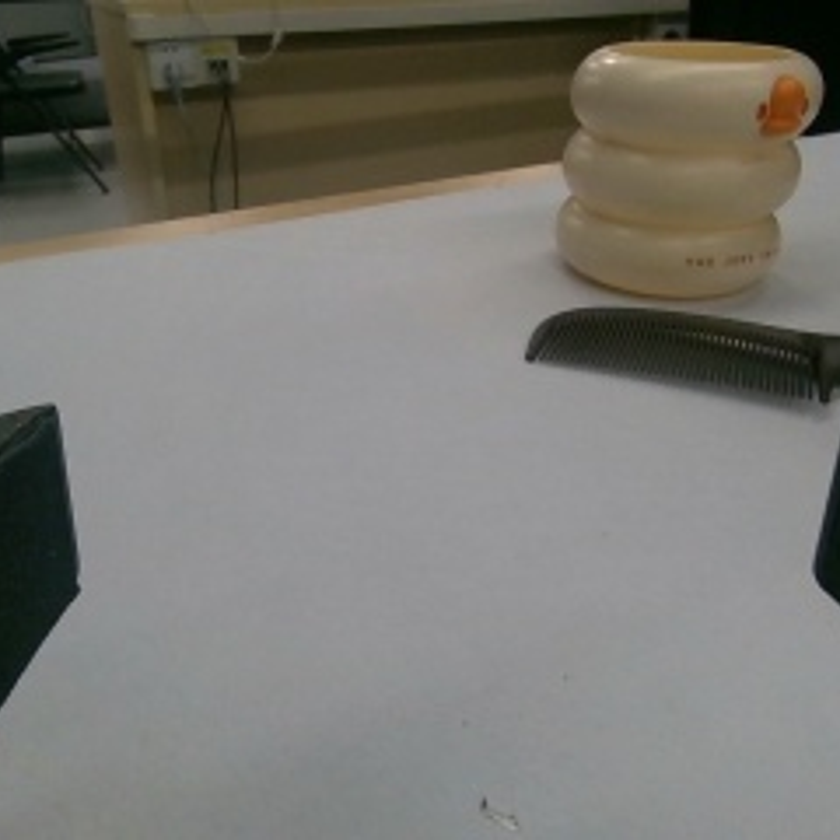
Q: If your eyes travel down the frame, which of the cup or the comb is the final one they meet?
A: the comb
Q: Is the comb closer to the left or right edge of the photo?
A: right
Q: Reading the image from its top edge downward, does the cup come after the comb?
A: no
